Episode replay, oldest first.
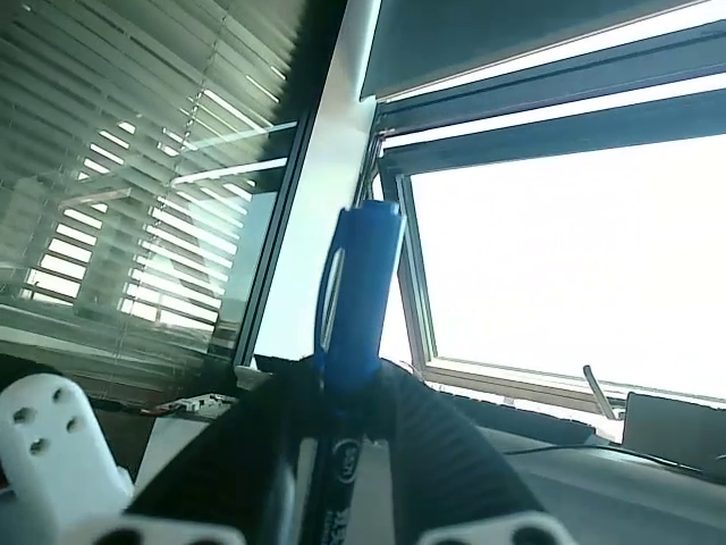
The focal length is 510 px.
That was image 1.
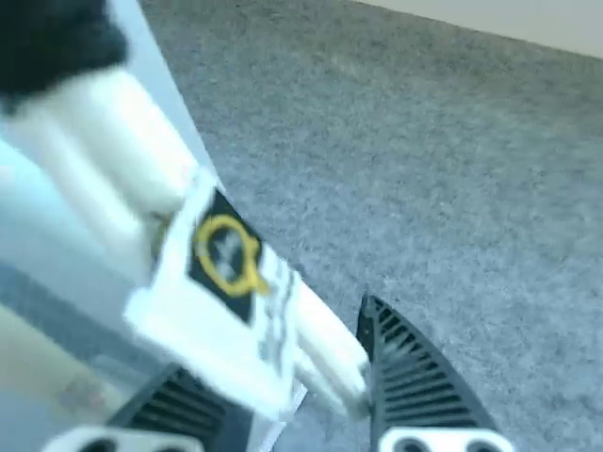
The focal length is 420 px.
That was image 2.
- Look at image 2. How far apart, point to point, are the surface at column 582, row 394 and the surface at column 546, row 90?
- Between the surface at column 582, row 394 and the surface at column 546, row 90, the distance is 25.4 cm.
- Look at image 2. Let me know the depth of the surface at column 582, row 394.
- Relative to the camera, the surface at column 582, row 394 sits at a depth of 20.2 cm.
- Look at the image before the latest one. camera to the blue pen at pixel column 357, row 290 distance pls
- From the look of it, the blue pen at pixel column 357, row 290 is 11.5 cm from the camera.
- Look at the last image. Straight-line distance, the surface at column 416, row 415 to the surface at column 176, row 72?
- The straight-line distance between the surface at column 416, row 415 and the surface at column 176, row 72 is 31.6 cm.
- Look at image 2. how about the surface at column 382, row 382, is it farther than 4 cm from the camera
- Yes.
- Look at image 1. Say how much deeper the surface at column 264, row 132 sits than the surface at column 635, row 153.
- The surface at column 264, row 132 sits deeper in the scene than the surface at column 635, row 153, by 20.2 cm.
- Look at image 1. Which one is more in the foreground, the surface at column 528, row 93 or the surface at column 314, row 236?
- In the depth comparison of the surface at column 528, row 93 and the surface at column 314, row 236, the closer one is the surface at column 528, row 93.
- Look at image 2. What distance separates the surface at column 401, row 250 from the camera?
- In camera coordinates, the surface at column 401, row 250 has a depth of 24.4 cm.
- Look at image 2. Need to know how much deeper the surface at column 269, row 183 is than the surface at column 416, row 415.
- Measured from the camera, the surface at column 269, row 183 sits behind the surface at column 416, row 415 by 18.5 cm.
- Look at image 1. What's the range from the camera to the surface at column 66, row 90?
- The surface at column 66, row 90 lies at roughly 67.8 cm from the camera.
